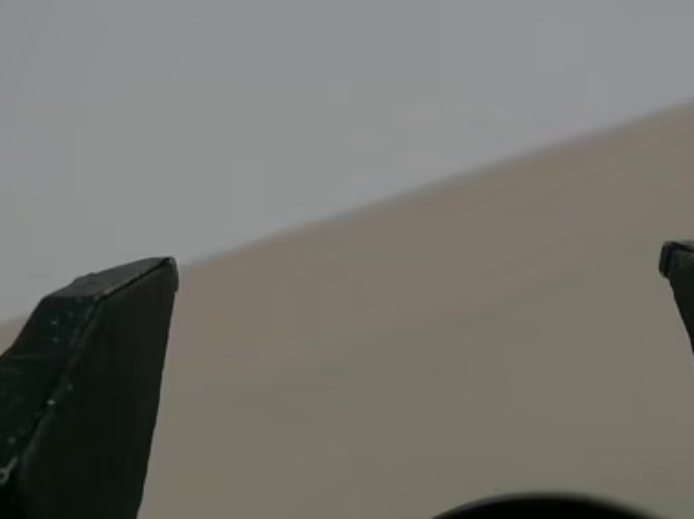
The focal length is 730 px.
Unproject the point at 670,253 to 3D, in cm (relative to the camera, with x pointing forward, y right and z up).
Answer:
(10.2, 4.6, 0.1)

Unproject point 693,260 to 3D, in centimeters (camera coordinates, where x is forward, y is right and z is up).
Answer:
(9.5, 4.6, 0.0)

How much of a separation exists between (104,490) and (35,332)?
17mm

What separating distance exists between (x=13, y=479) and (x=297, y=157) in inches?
18.66

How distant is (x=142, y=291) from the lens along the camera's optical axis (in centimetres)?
8.9

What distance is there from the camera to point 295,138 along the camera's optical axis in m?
0.519

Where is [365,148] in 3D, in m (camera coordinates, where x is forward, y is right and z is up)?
(0.533, 0.014, 0.083)

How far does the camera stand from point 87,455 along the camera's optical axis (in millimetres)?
71

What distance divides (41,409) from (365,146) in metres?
0.480

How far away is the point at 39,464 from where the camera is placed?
0.206ft

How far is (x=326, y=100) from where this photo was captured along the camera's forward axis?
511 mm

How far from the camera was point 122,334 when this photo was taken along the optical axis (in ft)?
0.265

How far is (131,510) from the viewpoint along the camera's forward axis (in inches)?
3.30

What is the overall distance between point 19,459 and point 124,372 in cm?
2.1

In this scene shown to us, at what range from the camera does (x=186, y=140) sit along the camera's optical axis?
50.3cm

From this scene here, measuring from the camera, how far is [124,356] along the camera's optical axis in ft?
0.266
